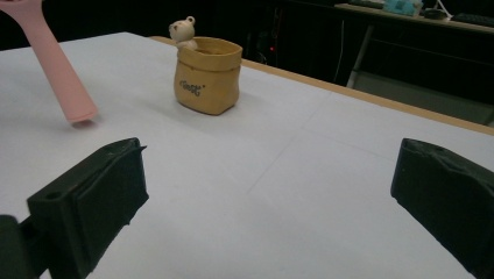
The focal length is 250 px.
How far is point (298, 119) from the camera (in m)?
0.33
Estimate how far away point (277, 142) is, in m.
0.28
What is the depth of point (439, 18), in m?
1.07
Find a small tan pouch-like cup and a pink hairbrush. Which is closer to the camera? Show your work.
Small tan pouch-like cup: pixel (207, 65), depth: about 28.0 cm
Pink hairbrush: pixel (57, 66), depth: about 23.5 cm
Depths: 23.5 < 28.0
Answer: pink hairbrush
